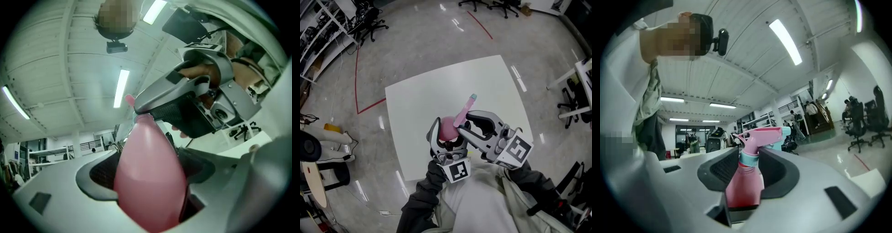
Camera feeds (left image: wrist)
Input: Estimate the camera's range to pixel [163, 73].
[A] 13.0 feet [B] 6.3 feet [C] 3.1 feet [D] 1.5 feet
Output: B
